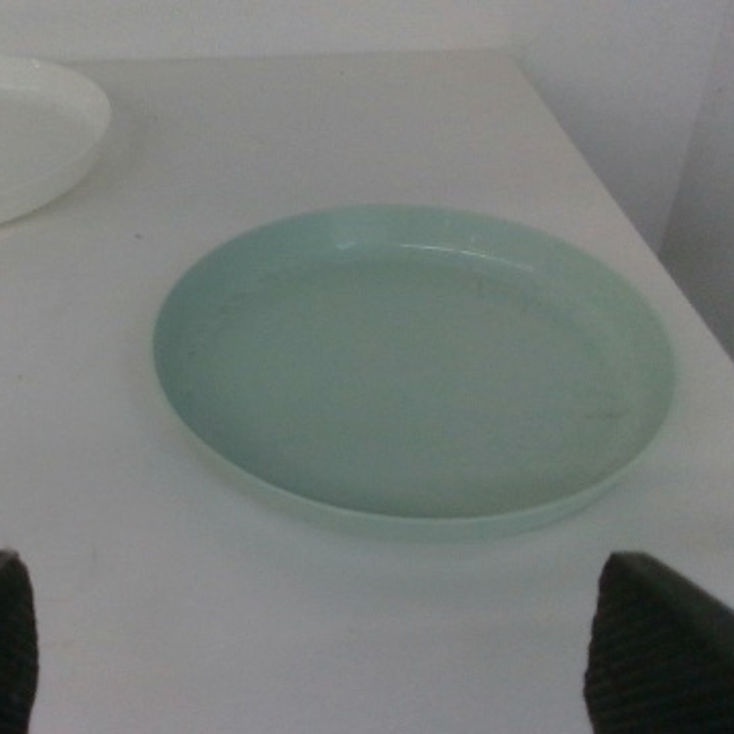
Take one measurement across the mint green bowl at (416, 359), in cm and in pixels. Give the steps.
Real size ≈ 18.2 cm
Edge pixels: (156, 331), (667, 404)
Apparent size = sqrt((667 - 156)^2 + (404 - 331)^2) = 516 px
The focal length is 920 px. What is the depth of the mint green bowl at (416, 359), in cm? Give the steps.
Depth = focal length * real size / apparent size = 920 * 18.2 / 516 = 32.4 cm
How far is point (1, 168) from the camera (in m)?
0.474
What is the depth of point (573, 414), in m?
0.326
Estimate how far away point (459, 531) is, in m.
0.275
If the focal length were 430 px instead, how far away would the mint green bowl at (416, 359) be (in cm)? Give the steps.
Depth = focal length * real size / apparent size = 430 * 18.2 / 516 = 15.2 cm
